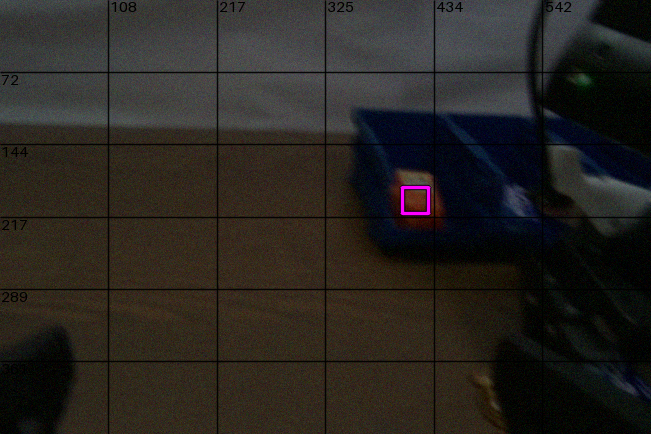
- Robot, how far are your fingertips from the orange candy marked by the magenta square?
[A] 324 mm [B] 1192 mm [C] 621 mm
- [A]
